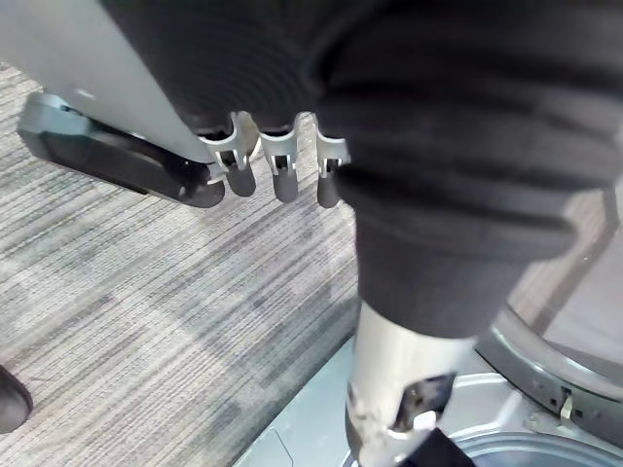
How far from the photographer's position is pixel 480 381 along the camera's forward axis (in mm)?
415

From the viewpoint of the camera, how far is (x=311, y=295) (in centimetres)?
57.1

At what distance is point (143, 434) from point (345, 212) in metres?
0.499

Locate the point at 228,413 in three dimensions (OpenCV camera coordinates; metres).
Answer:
(-0.159, 0.303, 0.523)

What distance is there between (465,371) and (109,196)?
0.558 m

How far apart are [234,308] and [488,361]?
395 mm

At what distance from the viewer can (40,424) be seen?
39.4 cm

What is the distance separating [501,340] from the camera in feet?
1.210

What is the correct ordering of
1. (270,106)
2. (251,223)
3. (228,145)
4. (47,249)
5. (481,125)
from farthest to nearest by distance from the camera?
(251,223), (47,249), (228,145), (270,106), (481,125)

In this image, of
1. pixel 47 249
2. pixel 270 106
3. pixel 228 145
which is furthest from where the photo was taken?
pixel 47 249

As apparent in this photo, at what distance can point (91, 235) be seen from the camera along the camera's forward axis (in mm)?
394

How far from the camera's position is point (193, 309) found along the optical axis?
1.538 feet

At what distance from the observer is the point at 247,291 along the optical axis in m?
0.508

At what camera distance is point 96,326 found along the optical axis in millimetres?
411

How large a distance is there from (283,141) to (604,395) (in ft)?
1.249

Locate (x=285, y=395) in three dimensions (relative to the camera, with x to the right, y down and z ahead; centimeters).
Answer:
(-6.4, 29.7, 57.4)

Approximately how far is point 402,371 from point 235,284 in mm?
457

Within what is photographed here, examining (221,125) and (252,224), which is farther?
(252,224)

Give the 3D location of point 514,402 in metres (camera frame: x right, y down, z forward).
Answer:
(0.254, 0.206, 0.381)

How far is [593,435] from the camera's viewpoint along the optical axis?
0.318 meters

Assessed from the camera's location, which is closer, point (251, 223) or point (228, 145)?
point (228, 145)

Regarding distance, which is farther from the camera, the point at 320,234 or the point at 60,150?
the point at 320,234

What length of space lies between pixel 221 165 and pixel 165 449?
0.533 m
